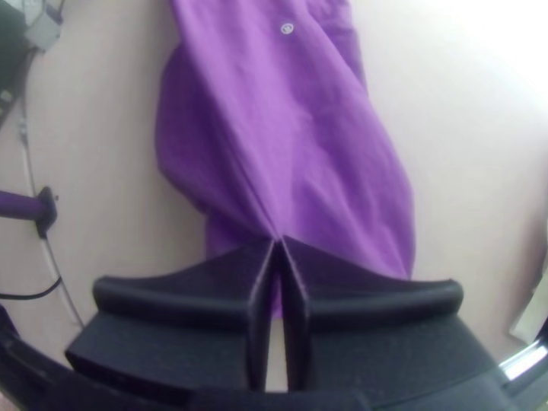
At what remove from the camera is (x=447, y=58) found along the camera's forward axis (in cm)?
19.6

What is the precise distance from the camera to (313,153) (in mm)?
157

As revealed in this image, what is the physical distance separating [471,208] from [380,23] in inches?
8.10

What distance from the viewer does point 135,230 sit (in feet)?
0.70

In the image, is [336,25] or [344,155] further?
[336,25]

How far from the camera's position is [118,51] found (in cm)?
23.8

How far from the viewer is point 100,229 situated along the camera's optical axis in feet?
0.72

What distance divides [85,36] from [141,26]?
12.4cm

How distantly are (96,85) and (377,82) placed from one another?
313 millimetres

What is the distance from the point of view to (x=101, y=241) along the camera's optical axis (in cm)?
21.9

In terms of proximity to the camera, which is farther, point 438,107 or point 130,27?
point 130,27

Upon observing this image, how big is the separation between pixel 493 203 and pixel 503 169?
0.128 feet

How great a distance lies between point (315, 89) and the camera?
15.5 cm

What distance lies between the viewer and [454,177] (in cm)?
18.8

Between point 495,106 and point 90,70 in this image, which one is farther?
point 90,70

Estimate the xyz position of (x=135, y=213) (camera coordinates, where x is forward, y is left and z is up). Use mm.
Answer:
(216, 127, -10)

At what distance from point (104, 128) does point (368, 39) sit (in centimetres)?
28.9

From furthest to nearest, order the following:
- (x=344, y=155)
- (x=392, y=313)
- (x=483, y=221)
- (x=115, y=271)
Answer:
(x=115, y=271)
(x=483, y=221)
(x=344, y=155)
(x=392, y=313)

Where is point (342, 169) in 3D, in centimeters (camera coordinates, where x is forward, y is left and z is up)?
(15.6, -4.2, 2.2)

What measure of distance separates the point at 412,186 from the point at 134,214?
0.24m

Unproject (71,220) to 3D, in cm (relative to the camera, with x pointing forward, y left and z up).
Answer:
(22.6, 22.3, -2.4)

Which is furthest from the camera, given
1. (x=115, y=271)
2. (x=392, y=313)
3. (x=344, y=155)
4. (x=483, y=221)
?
(x=115, y=271)

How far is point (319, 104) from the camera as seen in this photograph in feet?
0.51
